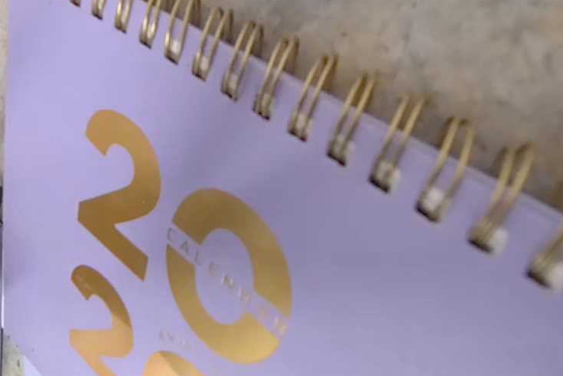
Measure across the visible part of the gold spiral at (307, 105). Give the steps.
Actual size ≈ 1.6 cm
Endpoints: (295, 136), (328, 54)
Size in the image = sqrt((328 - 295)^2 + (136 - 54)^2) = 88 px
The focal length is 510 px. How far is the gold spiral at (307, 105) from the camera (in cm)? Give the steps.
Depth = focal length * actual size / size in the image = 510 * 1.6 / 88 = 9.3 cm
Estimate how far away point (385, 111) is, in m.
0.09
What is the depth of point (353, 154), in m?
0.09
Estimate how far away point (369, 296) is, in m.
0.09
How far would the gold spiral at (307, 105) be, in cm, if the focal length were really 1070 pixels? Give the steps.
Depth = focal length * actual size / size in the image = 1070 * 1.6 / 88 = 19.5 cm
